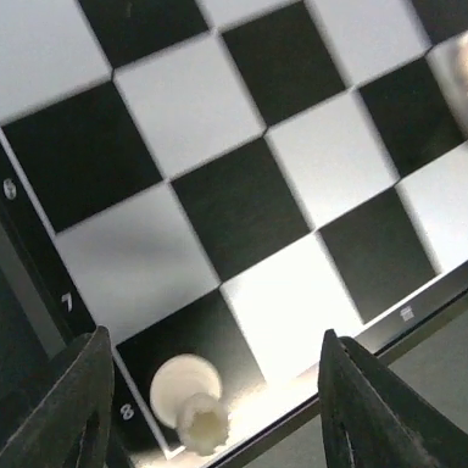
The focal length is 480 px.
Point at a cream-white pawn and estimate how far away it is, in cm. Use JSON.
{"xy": [187, 380], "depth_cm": 11.6}
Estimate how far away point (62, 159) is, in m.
0.122
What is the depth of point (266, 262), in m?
0.133
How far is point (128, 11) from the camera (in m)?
0.129
